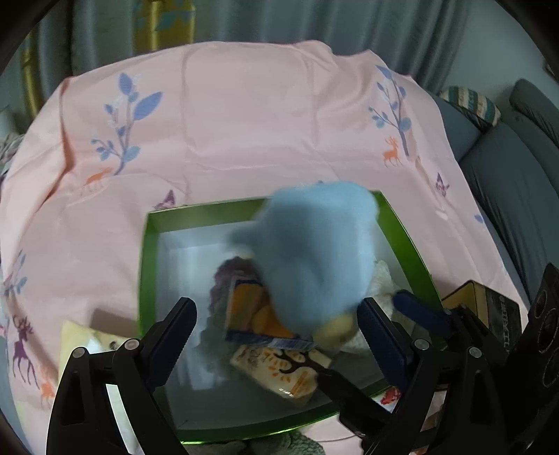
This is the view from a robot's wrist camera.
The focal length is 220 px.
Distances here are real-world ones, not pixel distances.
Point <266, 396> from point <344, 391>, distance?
4.6 in
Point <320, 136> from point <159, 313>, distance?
15.9 in
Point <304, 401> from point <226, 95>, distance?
17.2 in
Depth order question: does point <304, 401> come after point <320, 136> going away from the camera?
No
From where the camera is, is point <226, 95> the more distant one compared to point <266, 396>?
Yes
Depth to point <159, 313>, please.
6.5 in
